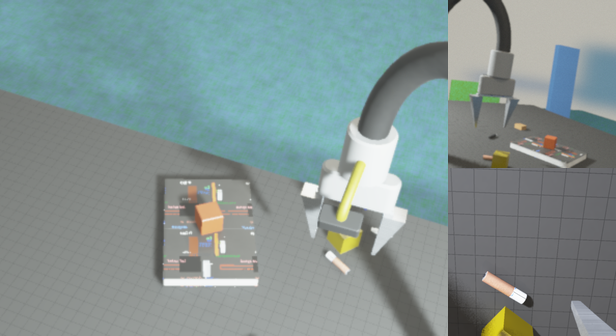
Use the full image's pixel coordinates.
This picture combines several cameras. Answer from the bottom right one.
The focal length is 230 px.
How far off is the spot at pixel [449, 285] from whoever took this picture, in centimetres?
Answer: 21.6 cm
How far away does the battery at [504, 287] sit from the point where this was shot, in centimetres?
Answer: 20.9 cm
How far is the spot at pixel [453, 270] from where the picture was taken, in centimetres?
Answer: 21.1 cm
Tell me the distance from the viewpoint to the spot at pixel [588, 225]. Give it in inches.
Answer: 8.1 in
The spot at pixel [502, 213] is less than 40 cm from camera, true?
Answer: yes
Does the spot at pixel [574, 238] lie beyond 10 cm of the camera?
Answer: yes
